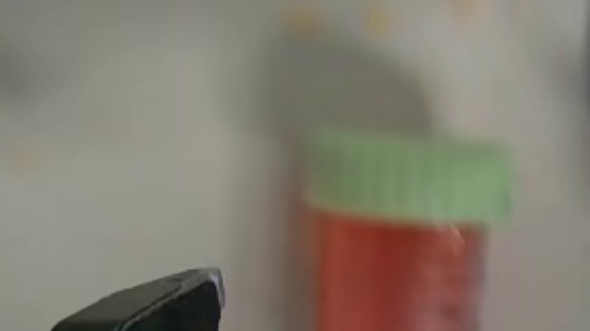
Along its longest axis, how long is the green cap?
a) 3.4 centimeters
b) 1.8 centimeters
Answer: a
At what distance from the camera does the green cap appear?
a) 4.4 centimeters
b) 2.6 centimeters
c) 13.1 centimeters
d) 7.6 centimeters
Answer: c
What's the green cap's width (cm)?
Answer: 1.4 centimeters
